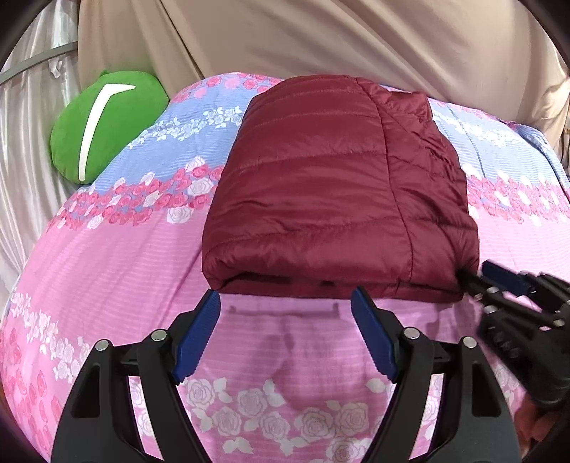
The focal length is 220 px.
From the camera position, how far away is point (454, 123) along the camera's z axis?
0.312m

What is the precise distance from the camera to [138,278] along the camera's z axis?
194mm

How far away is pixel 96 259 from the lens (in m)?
0.222

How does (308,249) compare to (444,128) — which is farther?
(444,128)

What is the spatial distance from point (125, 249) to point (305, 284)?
230 millimetres

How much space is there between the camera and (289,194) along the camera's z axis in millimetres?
131

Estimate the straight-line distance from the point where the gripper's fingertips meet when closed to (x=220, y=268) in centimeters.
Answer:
4.1

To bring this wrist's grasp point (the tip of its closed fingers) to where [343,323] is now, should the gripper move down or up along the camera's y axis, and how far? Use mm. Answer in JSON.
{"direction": "down", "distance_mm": 34}

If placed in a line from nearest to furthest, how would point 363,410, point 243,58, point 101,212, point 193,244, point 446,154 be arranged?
point 363,410 → point 446,154 → point 193,244 → point 101,212 → point 243,58

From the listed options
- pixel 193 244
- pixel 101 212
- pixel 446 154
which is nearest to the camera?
pixel 446 154

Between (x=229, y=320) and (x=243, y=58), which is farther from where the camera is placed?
(x=243, y=58)

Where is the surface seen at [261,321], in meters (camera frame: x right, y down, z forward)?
(-0.017, 0.068, 0.158)

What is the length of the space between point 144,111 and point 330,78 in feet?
1.527

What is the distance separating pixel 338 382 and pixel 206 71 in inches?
24.26

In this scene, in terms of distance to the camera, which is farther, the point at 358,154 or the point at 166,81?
the point at 166,81

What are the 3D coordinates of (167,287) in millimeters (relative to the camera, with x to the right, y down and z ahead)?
(-109, 52, 182)

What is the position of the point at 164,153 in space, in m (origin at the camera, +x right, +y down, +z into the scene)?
(-0.210, -0.139, 0.328)

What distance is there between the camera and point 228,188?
0.496ft

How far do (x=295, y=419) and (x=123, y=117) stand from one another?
0.619 meters

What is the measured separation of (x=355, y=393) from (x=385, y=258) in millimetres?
99

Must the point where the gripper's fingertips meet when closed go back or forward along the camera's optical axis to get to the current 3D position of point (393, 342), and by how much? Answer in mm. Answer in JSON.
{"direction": "back", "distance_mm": 64}

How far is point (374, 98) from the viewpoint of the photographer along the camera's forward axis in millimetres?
175

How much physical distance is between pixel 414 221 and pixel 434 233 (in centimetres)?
1.7

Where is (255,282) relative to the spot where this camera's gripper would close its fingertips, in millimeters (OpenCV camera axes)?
(-19, -1, 14)

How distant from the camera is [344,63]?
35.6 cm

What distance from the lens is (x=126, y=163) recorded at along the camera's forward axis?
34.0cm

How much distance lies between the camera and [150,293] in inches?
7.00
